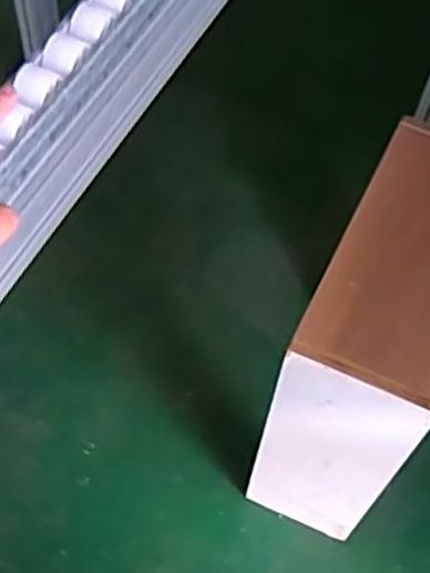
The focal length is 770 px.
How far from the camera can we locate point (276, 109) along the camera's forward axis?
1.746m

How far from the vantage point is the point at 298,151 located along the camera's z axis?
1745 mm

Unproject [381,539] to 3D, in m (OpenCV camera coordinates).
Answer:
(0.294, 0.441, 1.280)

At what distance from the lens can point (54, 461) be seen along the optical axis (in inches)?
52.30

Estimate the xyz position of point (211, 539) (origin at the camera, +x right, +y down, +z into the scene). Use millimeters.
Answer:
(-7, 437, 1274)

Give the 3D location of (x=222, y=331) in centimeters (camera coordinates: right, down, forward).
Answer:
(1.5, 9.2, 149.3)

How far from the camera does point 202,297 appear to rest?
1530 millimetres

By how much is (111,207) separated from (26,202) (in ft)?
3.580

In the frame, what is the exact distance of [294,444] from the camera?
108.6 centimetres

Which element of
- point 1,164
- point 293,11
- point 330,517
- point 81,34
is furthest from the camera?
point 293,11

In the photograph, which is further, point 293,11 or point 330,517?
point 293,11

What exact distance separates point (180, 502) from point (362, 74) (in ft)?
3.169

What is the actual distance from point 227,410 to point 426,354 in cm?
56.7

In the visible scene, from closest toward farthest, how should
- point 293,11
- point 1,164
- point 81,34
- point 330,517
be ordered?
point 1,164 < point 81,34 < point 330,517 < point 293,11

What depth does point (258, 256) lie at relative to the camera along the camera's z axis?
1.526m

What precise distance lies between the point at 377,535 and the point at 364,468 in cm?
30.5

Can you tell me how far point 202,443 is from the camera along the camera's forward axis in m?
1.368

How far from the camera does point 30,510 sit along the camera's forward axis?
4.192ft

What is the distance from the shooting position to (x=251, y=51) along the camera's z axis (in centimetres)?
172.7

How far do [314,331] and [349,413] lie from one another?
115 millimetres

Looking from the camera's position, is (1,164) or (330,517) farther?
(330,517)

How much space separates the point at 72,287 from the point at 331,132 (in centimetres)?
64.3
